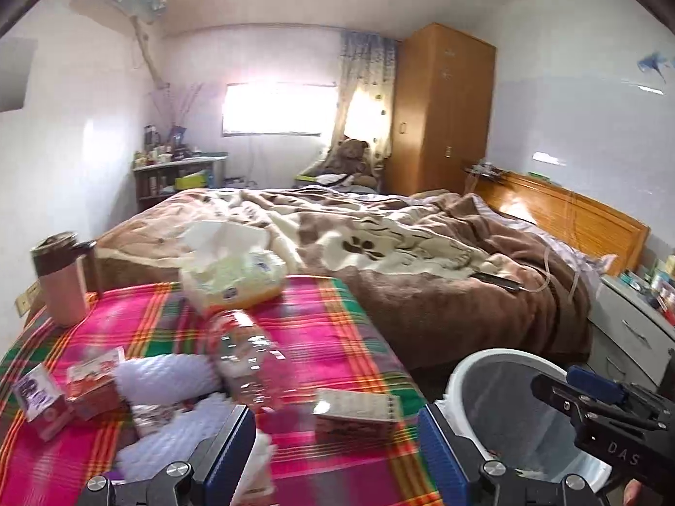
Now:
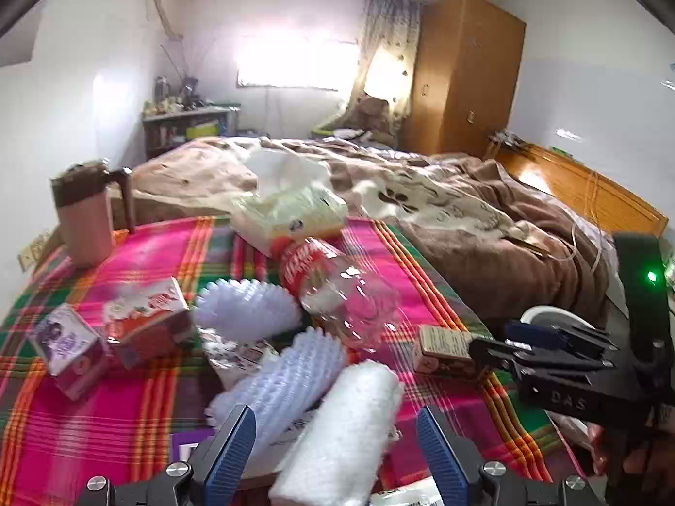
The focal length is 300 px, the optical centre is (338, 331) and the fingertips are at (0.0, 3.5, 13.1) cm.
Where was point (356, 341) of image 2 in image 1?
[258, 404]
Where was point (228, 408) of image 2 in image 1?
[129, 457]
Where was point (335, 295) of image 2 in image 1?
[238, 364]
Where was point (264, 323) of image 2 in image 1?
[171, 391]
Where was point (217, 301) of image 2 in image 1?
[121, 377]
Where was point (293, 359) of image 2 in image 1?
[189, 421]
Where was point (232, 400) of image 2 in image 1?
[132, 452]
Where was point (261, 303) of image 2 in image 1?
[168, 375]
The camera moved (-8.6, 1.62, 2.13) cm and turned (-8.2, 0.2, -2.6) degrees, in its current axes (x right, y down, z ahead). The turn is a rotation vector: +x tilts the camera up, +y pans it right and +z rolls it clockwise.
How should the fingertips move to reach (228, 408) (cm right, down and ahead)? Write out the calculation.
Match in image 1: (129, 457)
Lens distortion: too large to triangulate
Depth ≈ 13.7 cm
Right of the camera ≈ -5.4 cm
Down from the camera ≈ 3.8 cm
Offset = (right, down, depth) - fingertips = (-5.4, 3.8, 13.7) - (0.0, 3.5, 13.1) = (-5.4, 0.3, 0.6) cm
Between the fingers? no
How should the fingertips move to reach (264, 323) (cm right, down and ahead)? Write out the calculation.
Match in image 1: (171, 391)
Lens distortion: too large to triangulate
Depth ≈ 19.1 cm
Right of the camera ≈ -4.9 cm
Down from the camera ≈ -0.5 cm
Offset = (right, down, depth) - fingertips = (-4.9, -0.5, 19.1) - (0.0, 3.5, 13.1) = (-4.9, -4.0, 6.0) cm
Between the fingers? no
